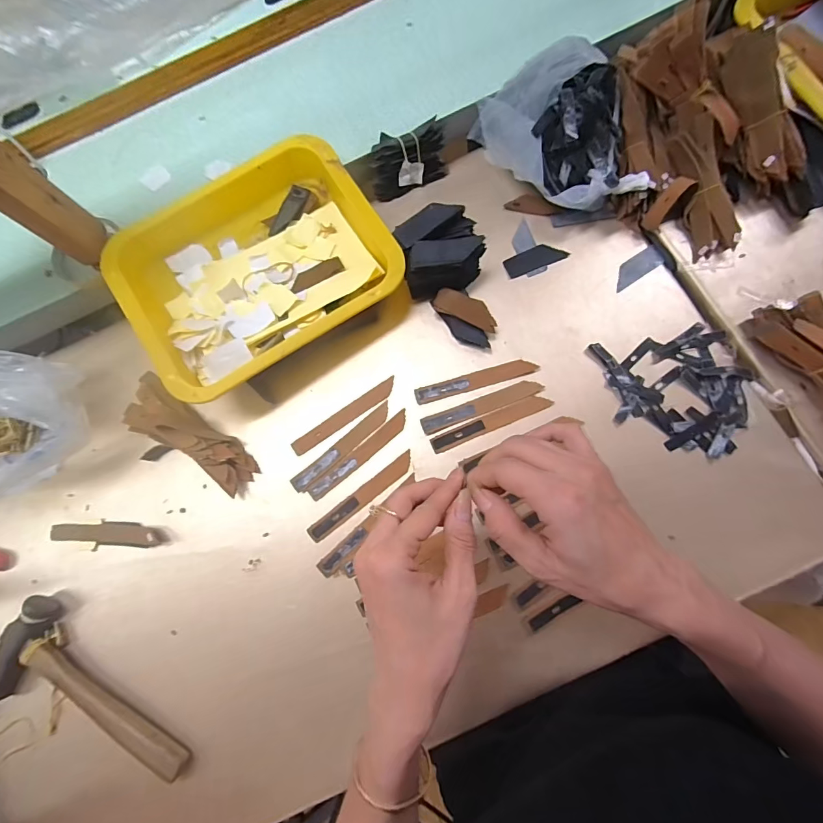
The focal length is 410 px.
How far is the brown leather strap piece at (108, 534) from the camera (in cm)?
42.3
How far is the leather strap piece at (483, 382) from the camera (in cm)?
42.3
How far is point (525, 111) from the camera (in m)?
0.376
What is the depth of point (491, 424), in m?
0.409
